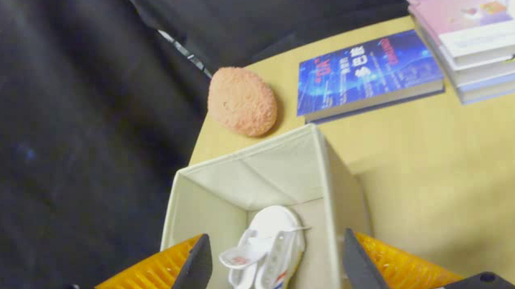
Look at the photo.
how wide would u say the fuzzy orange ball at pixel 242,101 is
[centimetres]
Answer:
Looks like 15.0 centimetres.
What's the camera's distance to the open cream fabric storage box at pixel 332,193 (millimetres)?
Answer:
200 millimetres or so.
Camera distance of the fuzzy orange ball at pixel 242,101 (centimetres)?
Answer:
Depth: 49.4 centimetres.
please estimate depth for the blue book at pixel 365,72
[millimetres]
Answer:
Maybe 447 millimetres.
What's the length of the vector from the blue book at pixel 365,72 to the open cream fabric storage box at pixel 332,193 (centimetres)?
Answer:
Best guess: 32.8 centimetres.
